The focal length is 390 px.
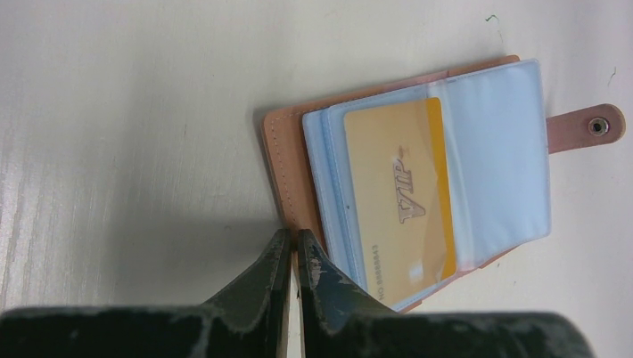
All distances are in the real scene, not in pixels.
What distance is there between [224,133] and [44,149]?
0.056 meters

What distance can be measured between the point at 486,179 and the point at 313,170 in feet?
0.311

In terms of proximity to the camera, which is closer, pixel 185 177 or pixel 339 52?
pixel 185 177

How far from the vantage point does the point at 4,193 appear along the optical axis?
10.5 centimetres

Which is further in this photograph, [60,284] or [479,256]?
[479,256]

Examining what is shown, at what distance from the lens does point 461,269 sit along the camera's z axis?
187 millimetres

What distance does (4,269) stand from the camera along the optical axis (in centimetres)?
10.6

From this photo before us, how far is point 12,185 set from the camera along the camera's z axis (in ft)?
0.348

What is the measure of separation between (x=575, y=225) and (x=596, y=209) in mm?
30

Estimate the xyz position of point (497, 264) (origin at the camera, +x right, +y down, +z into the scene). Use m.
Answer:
(0.104, 0.050, 0.224)

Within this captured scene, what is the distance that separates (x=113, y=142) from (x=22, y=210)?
0.106ft

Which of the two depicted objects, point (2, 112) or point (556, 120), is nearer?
point (2, 112)

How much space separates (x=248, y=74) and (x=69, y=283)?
9.2 cm

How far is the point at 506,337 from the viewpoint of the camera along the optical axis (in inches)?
1.27

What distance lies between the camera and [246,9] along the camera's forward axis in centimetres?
14.2

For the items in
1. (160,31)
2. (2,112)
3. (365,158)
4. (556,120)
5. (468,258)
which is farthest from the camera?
(556,120)

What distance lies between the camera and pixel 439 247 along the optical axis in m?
0.178

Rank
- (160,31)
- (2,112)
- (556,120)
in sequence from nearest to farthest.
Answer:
(2,112), (160,31), (556,120)

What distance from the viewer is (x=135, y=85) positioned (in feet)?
0.403

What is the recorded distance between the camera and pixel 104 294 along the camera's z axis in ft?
0.391

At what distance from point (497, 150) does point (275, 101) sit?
11.5cm

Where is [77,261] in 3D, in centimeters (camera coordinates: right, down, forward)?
(-7.4, 2.6, 11.5)

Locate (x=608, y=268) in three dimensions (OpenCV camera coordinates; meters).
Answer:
(0.217, 0.067, 0.293)
